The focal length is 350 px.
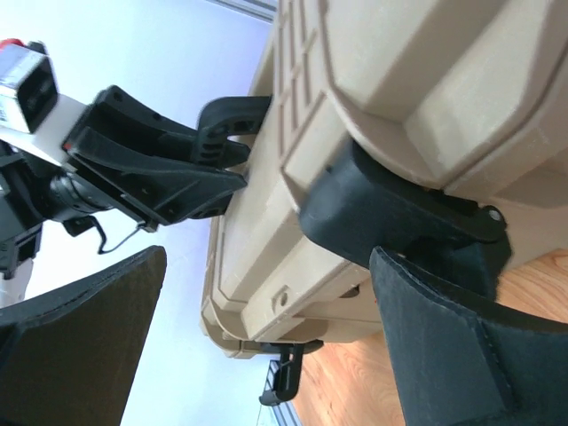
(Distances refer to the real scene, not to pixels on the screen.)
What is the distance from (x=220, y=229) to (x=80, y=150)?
15.0cm

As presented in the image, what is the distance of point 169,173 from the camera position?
0.256 metres

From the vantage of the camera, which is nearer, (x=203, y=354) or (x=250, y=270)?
(x=250, y=270)

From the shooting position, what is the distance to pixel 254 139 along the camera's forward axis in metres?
0.272

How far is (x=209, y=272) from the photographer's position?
376 millimetres

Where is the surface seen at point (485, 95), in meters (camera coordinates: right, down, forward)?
(0.062, -0.035, 0.104)

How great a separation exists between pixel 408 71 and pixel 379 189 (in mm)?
41

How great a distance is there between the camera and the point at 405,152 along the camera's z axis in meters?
0.125

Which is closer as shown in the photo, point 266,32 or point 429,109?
point 429,109

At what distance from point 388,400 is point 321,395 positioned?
170 mm

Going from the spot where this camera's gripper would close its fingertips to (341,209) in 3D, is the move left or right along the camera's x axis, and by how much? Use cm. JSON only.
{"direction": "right", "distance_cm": 2.9}

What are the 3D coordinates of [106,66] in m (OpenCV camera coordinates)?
(-0.321, -0.265, 0.626)

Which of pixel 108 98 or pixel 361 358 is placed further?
pixel 361 358

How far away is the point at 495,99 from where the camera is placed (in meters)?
0.102

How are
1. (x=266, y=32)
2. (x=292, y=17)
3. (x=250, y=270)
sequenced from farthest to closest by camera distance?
(x=266, y=32) > (x=250, y=270) > (x=292, y=17)

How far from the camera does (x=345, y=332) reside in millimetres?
396

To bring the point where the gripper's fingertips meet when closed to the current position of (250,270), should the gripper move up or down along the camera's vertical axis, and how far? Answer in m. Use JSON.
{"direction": "down", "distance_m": 0.025}

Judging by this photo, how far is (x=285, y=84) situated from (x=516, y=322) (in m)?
0.172

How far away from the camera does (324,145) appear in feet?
0.490

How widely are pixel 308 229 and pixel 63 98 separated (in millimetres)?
224

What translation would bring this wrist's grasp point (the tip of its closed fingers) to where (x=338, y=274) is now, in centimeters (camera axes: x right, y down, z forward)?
(3.9, 1.7, 4.6)

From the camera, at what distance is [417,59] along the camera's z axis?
112 mm

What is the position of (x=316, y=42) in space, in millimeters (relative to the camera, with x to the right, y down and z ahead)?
(16, -78, 160)

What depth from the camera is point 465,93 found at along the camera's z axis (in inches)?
4.34

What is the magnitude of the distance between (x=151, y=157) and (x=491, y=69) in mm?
220

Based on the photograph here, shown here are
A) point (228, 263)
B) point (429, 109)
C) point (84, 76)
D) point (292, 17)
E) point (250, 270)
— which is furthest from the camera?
point (84, 76)

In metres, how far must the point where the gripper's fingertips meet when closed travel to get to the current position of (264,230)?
0.068
